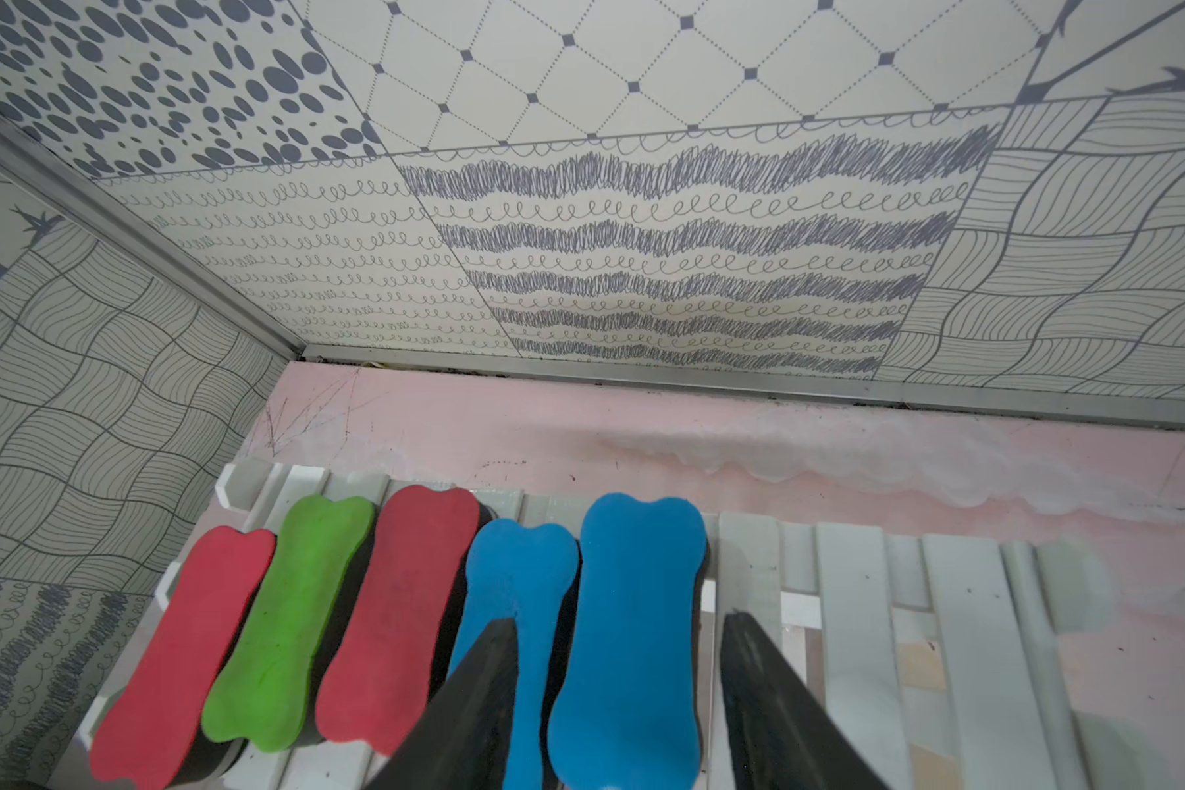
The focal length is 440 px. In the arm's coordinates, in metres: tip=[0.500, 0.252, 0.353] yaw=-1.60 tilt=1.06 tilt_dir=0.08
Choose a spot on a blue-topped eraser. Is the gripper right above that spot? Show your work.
Blue-topped eraser: pixel (623, 733)
Where the gripper would land: (638, 652)
Offset right in the image ≈ -0.004 m
Offset up in the image ≈ -0.016 m
Image right, in the arm's axes = (cos(yaw), sin(yaw)) = (cos(-1.60), sin(-1.60)) = (-0.029, -1.000)
Image up, in the arm's axes = (-sin(yaw), cos(yaw)) = (1.000, -0.029)
Move = offset right × image right + offset up × image up = -0.004 × (-0.029, -1.000) + (-0.016) × (1.000, -0.029) = (-0.016, 0.004) m
Target = tip + move = (0.500, 0.252) + (-0.016, 0.004) = (0.484, 0.256) m
Distance to move = √((-0.016)² + 0.004²) = 0.016 m
Lined up (within 0.02 m)? 0.016 < 0.02, so yes
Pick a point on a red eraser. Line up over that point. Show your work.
Red eraser: pixel (372, 692)
Where the gripper would land: (638, 652)
Offset right in the image ≈ -0.078 m
Offset up in the image ≈ -0.009 m
Image right, in the arm's axes = (cos(yaw), sin(yaw)) = (cos(-1.60), sin(-1.60)) = (-0.029, -1.000)
Image up, in the arm's axes = (-sin(yaw), cos(yaw)) = (1.000, -0.029)
Move = offset right × image right + offset up × image up = -0.078 × (-0.029, -1.000) + (-0.009) × (1.000, -0.029) = (-0.007, 0.078) m
Target = tip + move = (0.500, 0.252) + (-0.007, 0.078) = (0.493, 0.330) m
Distance to move = √((-0.007)² + 0.078²) = 0.078 m
Lined up to begin with (within 0.02 m)? 0.078 ≥ 0.02, so no
